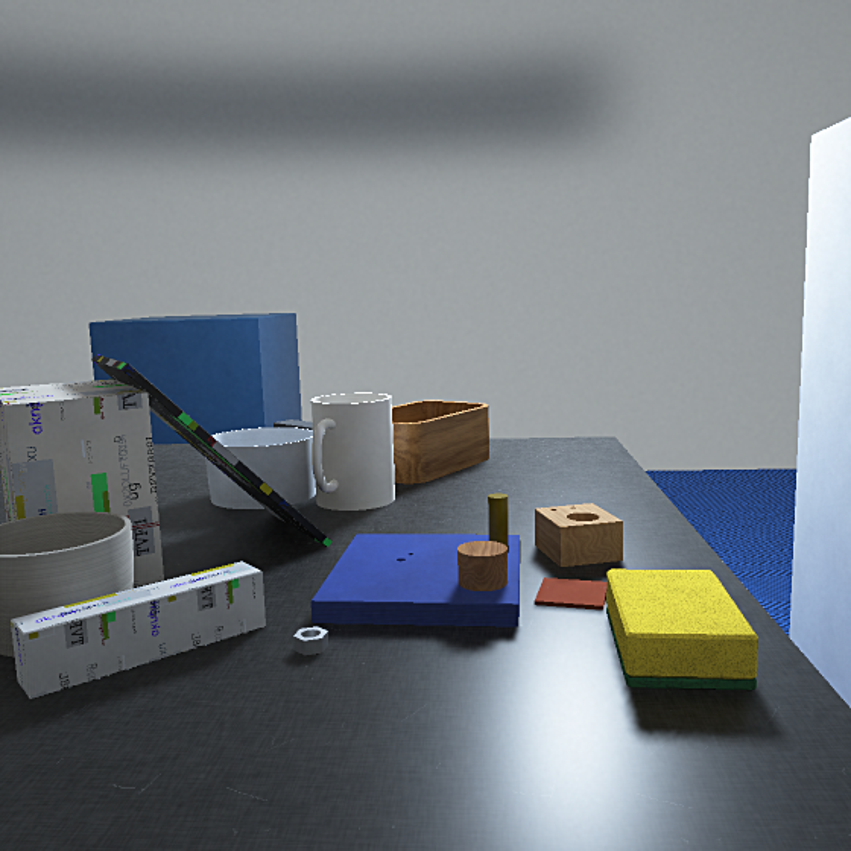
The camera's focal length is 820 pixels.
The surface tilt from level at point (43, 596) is 87°.
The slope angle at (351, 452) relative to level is 90°.
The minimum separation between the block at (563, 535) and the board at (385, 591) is 0.7 inches.
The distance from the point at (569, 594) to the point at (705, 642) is 6.0 inches.
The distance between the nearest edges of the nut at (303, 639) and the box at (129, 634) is 1.6 inches.
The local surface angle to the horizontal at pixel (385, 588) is 0°.
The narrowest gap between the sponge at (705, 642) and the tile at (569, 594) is 0.2 inches.
